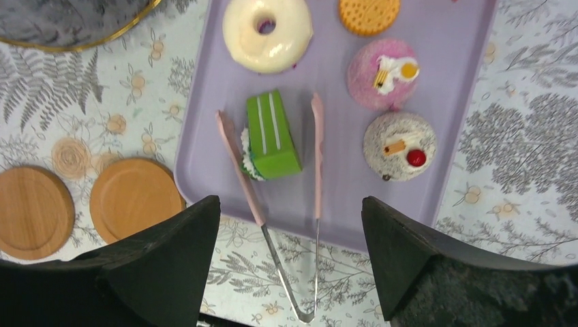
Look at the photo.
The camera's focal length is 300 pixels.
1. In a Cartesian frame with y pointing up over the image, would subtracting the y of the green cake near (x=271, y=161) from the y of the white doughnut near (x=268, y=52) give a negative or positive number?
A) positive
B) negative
A
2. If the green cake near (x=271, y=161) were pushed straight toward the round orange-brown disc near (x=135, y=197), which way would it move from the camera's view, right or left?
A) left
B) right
A
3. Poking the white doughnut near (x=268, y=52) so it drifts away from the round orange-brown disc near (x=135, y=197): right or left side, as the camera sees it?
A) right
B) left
B
